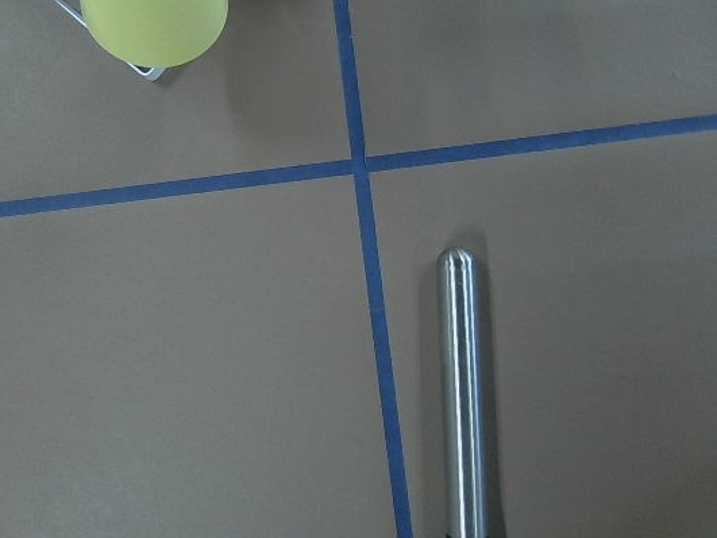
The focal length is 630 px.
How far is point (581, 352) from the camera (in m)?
0.397
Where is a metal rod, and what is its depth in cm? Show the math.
Position in the image: (457, 266)
Opposite edges: (444, 394), (480, 392)
Span in pixels = √((480 − 444)² + (394 − 392)²) = 36 px
Actual span ≈ 2.2 cm
Distance from the camera = focal length × actual span / span in pixels = 630 × 2.2 / 36 = 38.5 cm
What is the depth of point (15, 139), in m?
0.416
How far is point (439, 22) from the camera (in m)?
0.407
